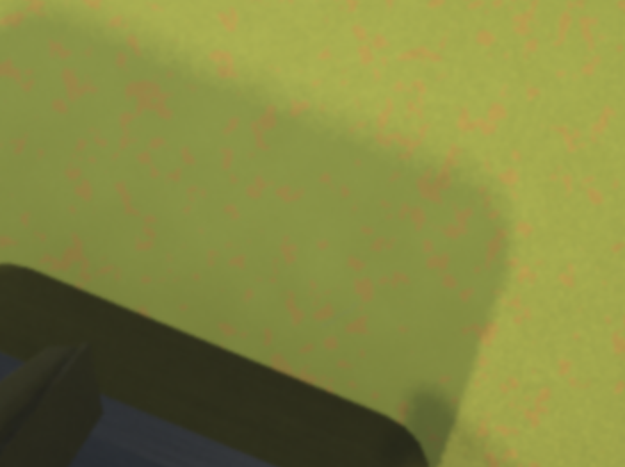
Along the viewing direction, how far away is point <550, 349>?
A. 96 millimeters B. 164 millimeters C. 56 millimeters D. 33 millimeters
B
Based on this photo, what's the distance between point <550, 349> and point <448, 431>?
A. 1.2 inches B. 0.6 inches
A
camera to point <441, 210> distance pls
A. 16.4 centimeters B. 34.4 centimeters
A
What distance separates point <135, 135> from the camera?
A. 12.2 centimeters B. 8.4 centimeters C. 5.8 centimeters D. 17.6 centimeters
D
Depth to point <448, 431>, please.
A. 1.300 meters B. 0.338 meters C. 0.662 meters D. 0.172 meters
D
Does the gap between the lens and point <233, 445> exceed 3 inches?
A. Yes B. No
A
